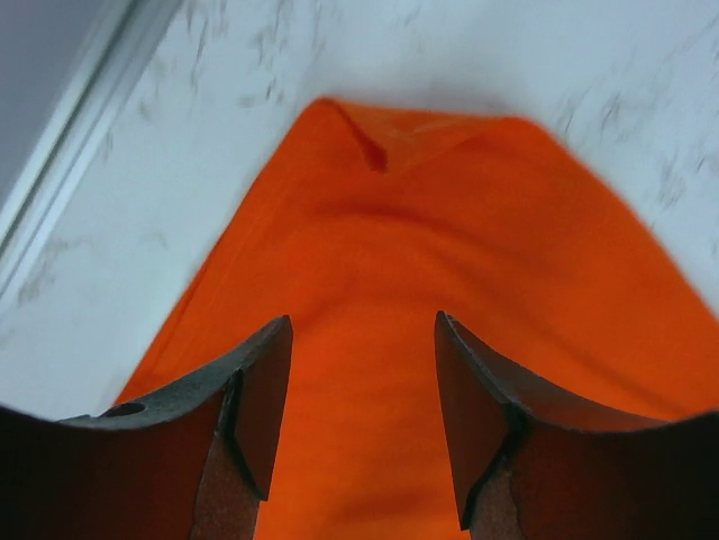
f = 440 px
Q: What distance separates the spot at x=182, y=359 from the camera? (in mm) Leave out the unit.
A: 278
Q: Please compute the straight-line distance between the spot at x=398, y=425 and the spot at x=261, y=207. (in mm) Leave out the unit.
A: 170
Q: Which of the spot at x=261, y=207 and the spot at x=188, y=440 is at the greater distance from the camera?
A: spot at x=261, y=207
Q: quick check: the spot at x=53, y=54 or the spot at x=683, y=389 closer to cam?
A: spot at x=53, y=54
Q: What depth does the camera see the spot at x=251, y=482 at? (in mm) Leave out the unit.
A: 97
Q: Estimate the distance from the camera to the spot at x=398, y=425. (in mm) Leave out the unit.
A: 300
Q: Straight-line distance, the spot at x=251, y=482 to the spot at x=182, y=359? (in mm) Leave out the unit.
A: 202
